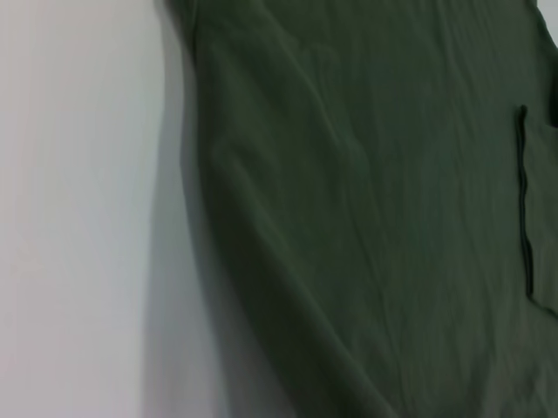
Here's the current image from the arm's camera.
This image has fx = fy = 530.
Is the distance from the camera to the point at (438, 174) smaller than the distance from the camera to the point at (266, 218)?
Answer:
no
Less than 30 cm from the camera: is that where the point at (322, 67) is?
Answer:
yes
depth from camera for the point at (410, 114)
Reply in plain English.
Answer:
The camera sees the point at (410, 114) at a depth of 30.9 cm.
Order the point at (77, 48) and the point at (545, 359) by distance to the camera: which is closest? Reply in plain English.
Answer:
For the point at (77, 48) versus the point at (545, 359), closer to the camera is the point at (77, 48).
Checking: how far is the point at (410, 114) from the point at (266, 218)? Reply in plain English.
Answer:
The point at (410, 114) and the point at (266, 218) are 14.8 cm apart.
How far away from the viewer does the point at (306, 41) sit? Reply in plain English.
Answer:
Judging by eye, the point at (306, 41) is 25.3 cm from the camera.
